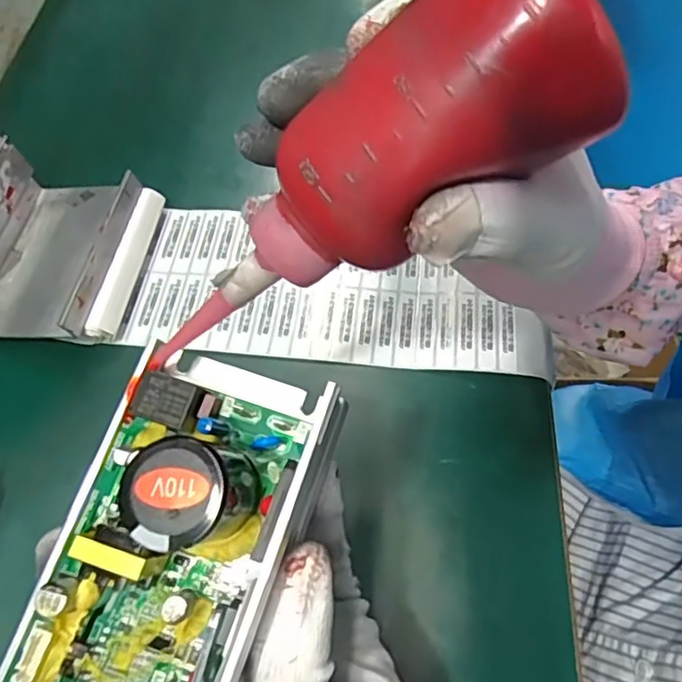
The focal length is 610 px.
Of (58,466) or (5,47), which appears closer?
(58,466)

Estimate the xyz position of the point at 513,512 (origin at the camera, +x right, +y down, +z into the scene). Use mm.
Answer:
(90, 88, 320)

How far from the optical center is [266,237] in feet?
0.620

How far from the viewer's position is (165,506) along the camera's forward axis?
17.1cm

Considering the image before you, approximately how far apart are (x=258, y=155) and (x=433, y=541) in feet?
0.698

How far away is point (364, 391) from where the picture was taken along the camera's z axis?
350 millimetres

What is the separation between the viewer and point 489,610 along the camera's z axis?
0.300 m

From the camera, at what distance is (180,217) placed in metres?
0.415

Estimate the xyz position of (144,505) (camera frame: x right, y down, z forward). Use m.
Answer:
(-0.052, 0.043, 0.172)

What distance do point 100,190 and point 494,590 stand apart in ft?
1.108

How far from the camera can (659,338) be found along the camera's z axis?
26.7cm

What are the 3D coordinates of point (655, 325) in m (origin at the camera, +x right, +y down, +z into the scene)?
(0.141, -0.007, 0.264)

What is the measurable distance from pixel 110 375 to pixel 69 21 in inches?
14.47

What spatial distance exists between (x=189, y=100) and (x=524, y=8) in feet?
1.300

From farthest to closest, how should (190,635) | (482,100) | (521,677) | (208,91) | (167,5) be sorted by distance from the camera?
(167,5) → (208,91) → (521,677) → (190,635) → (482,100)

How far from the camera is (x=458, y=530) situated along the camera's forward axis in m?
0.317

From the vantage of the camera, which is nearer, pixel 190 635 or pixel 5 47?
pixel 190 635

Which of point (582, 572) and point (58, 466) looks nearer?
point (58, 466)

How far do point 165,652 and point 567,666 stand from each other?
0.189 m

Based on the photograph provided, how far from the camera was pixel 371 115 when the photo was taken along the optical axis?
6.17 inches

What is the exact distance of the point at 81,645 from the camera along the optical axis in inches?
8.04

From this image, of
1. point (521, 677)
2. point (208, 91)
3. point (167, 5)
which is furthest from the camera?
point (167, 5)

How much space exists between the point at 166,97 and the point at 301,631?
16.85 inches
